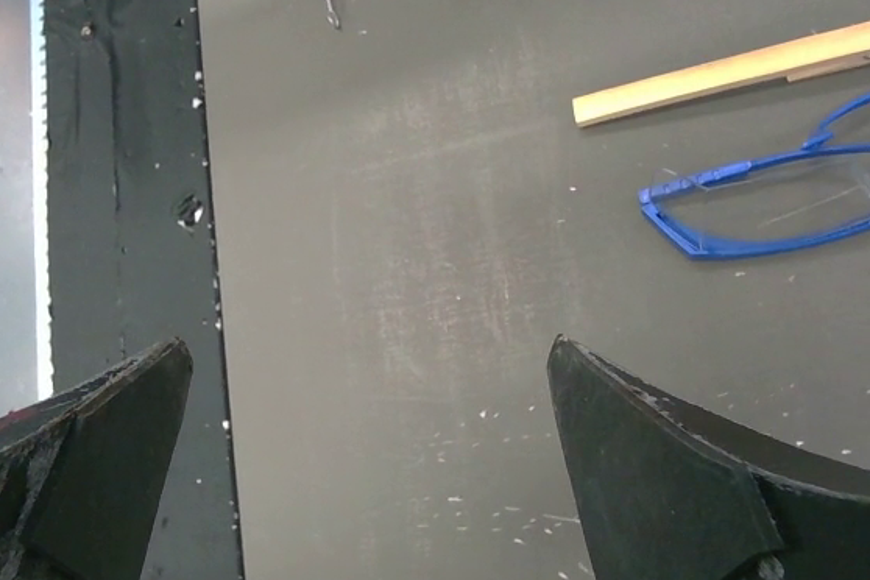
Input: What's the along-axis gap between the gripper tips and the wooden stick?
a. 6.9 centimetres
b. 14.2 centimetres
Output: b. 14.2 centimetres
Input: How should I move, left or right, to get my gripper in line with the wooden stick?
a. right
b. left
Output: a. right
